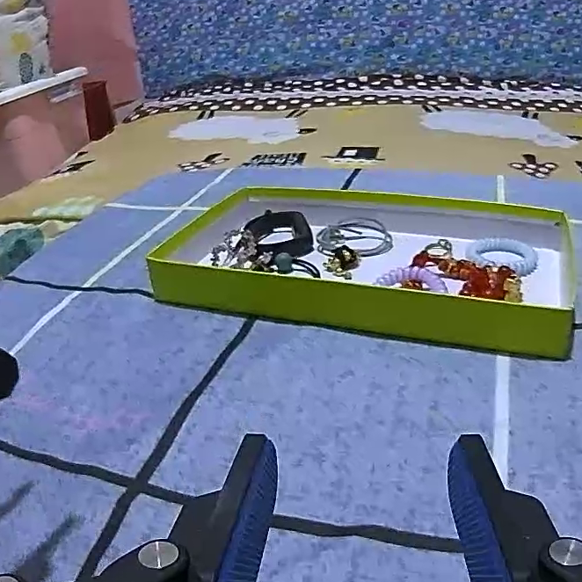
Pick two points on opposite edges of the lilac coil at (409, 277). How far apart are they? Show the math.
Physical size ≈ 3.8 cm
Opposite edges: (384, 274), (442, 281)
Size in the image = √((442 - 384)² + (281 - 274)²) = 58 px
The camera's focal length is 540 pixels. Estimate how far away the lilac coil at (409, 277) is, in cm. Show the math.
Distance from the camera = focal length × physical size / size in the image = 540 × 3.8 / 58 = 35.4 cm
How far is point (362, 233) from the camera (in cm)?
43.9
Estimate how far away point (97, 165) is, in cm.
92.0
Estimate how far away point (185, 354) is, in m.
0.310
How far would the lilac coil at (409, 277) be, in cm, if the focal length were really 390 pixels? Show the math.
Distance from the camera = focal length × physical size / size in the image = 390 × 3.8 / 58 = 25.6 cm
